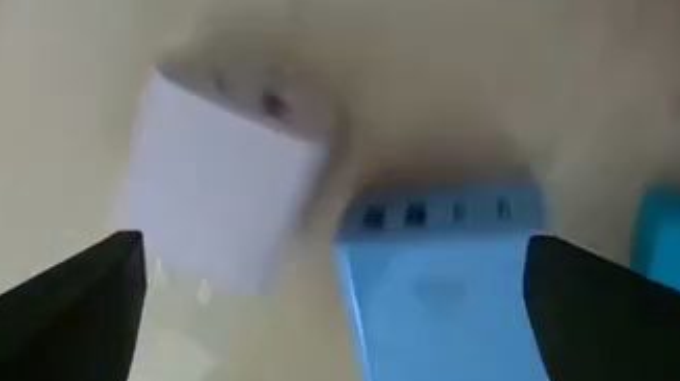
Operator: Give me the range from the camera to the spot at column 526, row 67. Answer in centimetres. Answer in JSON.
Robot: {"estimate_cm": 14.9}
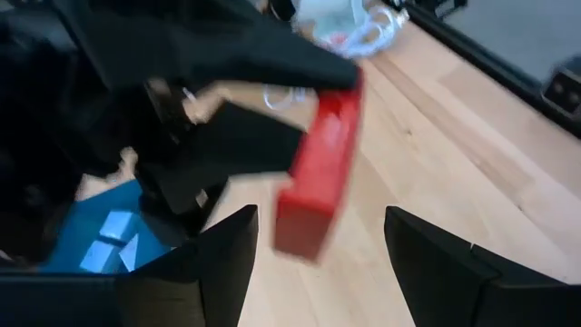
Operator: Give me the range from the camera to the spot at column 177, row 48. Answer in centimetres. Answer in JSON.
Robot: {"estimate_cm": 8.4}
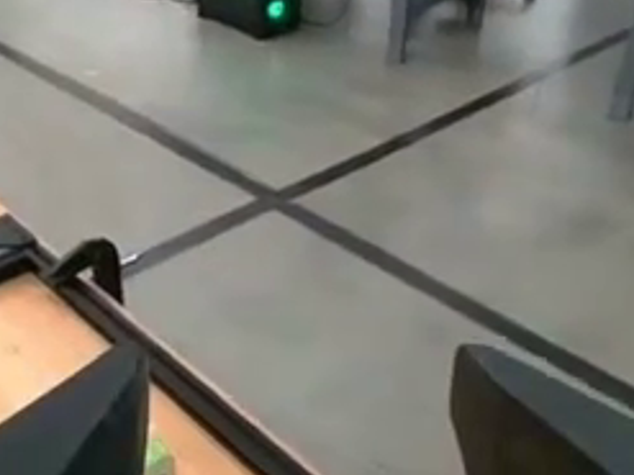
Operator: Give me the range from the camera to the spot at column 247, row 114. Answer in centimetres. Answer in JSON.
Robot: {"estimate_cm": 307.2}
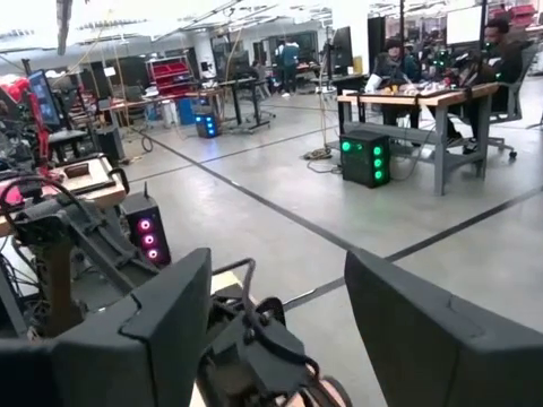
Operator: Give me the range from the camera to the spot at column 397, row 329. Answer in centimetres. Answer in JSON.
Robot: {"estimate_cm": 8.0}
